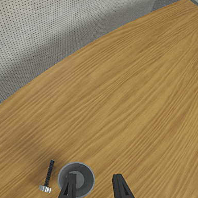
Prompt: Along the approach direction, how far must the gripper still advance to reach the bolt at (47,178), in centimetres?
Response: 16.2

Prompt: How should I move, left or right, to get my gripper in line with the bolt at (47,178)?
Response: left

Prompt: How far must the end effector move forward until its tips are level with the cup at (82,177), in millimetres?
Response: 179

